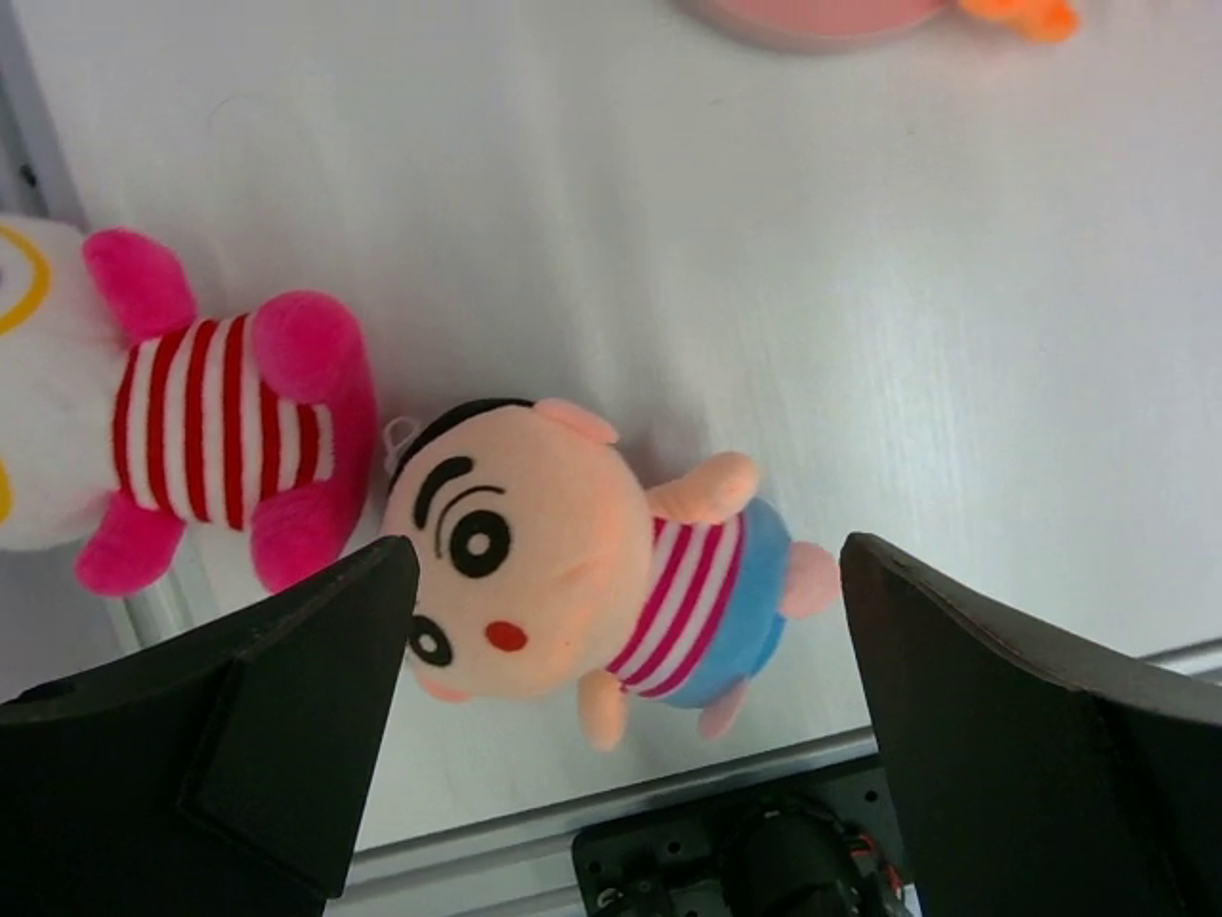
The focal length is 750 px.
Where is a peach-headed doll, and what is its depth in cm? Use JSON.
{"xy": [566, 574], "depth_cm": 24.6}
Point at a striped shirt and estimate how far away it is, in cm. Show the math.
Pixel: (210, 444)
Edge pixels: (159, 338), (257, 504)
Apparent span = √((257 - 159)² + (504 - 338)²) = 193 px
Actual span ≈ 6.8 cm
Depth = focal length · actual span / apparent span = 750 · 6.8 / 193 = 26.4 cm
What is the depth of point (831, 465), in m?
0.34
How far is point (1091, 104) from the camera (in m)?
0.33
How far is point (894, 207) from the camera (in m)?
0.33
